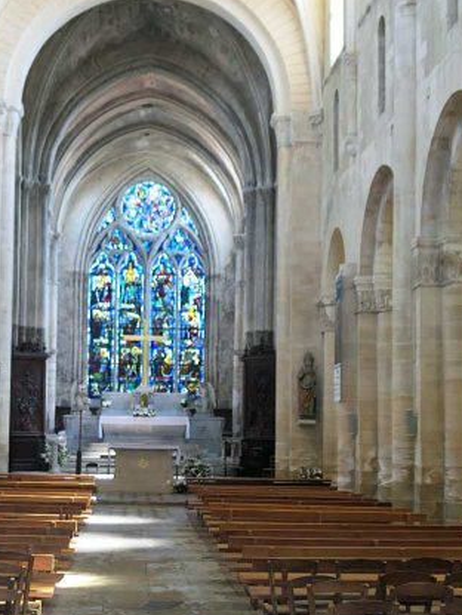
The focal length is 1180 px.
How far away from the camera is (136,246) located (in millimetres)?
54004

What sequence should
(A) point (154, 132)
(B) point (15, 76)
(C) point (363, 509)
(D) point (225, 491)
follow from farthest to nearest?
(A) point (154, 132)
(B) point (15, 76)
(D) point (225, 491)
(C) point (363, 509)

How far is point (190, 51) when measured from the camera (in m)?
36.8

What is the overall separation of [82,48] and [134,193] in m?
18.9

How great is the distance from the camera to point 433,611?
9.34 metres

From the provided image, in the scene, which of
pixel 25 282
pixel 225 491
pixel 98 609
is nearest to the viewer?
pixel 98 609

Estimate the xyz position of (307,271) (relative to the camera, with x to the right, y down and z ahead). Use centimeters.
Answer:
(180, -84, 2823)

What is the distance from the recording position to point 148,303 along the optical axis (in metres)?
53.5

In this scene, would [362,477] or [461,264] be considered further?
[362,477]

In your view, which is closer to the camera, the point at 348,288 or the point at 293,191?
the point at 348,288

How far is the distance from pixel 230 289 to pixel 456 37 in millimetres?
33966

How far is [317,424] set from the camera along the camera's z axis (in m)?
27.7

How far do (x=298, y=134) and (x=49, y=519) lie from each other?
1617 cm

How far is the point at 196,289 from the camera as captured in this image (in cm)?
5403

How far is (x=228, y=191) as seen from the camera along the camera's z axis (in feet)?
153

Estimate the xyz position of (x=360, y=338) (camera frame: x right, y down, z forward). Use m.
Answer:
(2.39, 0.58, 22.05)

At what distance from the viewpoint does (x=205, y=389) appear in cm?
5098

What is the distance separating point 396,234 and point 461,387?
3.06 metres

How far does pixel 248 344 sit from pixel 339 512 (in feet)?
63.1

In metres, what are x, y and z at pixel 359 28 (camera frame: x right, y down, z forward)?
(2.37, -5.20, 22.38)

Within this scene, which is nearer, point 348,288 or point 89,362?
point 348,288

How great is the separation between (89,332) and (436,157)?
37.3 m

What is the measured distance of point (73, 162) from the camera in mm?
44482
